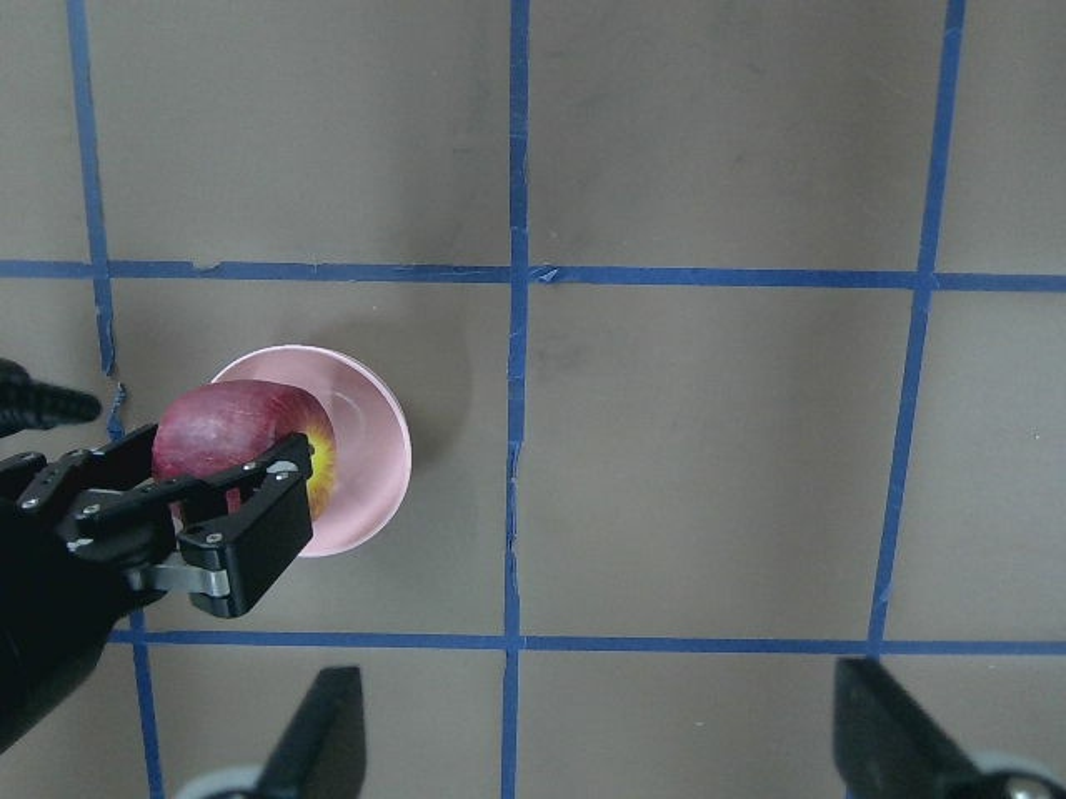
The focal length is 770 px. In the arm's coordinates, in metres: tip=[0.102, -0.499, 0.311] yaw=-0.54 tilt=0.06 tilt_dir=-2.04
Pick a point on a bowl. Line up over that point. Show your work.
Bowl: pixel (377, 468)
Where the gripper would land: (557, 413)
Gap right in the image ≈ -0.107 m
Gap up in the image ≈ -0.027 m
Image right, in the arm's axes = (cos(yaw), sin(yaw)) = (cos(-0.54), sin(-0.54)) = (0.858, -0.514)
Image up, in the arm's axes = (-sin(yaw), cos(yaw)) = (0.514, 0.858)
Move = gap right × image right + gap up × image up = -0.107 × (0.858, -0.514) + (-0.027) × (0.514, 0.858) = (-0.106, 0.032) m
Target = tip + move = (0.102, -0.499) + (-0.106, 0.032) = (-0.004, -0.467) m
Length of the move = √((-0.106)² + 0.032²) = 0.111 m
Lined up before the move (within 0.02 m)? 0.111 ≥ 0.02, so no
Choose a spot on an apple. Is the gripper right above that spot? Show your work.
Apple: pixel (225, 450)
Where the gripper would land: (557, 413)
Gap right in the image ≈ -0.141 m
Gap up in the image ≈ 0.014 m, ignoring height (the point only appears below the landing spot because of the viewpoint)
Image right, in the arm's axes = (cos(yaw), sin(yaw)) = (cos(-0.54), sin(-0.54)) = (0.858, -0.514)
Image up, in the arm's axes = (-sin(yaw), cos(yaw)) = (0.514, 0.858)
Move = gap right × image right + gap up × image up = -0.141 × (0.858, -0.514) + 0.014 × (0.514, 0.858) = (-0.114, 0.084) m
Target = tip + move = (0.102, -0.499) + (-0.114, 0.084) = (-0.012, -0.415) m
Length of the move = √((-0.114)² + 0.084²) = 0.142 m
Lined up (within 0.02 m)? 0.142 ≥ 0.02, so no
